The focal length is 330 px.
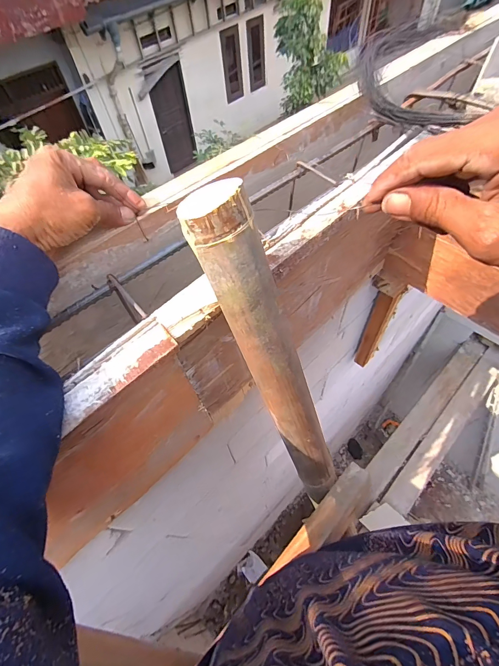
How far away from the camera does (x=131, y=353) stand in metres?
0.28

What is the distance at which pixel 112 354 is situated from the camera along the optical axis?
0.28 m

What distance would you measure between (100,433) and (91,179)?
25.1 cm

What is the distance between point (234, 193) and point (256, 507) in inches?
95.25

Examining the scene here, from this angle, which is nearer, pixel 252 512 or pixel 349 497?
pixel 349 497

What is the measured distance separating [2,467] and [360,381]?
1.86 m

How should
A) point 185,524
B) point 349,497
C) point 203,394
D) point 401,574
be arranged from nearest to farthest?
point 401,574 < point 203,394 < point 349,497 < point 185,524

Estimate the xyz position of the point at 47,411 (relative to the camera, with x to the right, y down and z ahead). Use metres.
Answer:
(-0.146, 0.057, 0.237)

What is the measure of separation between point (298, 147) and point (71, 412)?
42.6cm

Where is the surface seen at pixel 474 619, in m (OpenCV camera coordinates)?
(0.133, 0.170, 0.194)

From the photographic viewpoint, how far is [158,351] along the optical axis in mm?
284

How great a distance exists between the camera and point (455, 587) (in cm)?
22.2

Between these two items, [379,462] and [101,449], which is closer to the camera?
[101,449]

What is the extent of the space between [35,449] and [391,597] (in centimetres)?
26.6

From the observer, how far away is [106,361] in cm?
27.8

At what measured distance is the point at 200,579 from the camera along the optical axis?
2.02m

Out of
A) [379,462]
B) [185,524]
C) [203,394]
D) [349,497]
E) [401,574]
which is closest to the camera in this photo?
[401,574]

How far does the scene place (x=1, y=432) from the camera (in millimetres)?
199

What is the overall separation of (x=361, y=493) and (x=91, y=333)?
453mm

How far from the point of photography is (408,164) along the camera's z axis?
18.9 cm

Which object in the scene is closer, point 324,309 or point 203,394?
point 203,394

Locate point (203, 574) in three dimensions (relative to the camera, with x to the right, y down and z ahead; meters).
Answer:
(-0.288, 1.501, 2.028)

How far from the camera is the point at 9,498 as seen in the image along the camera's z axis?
0.19m
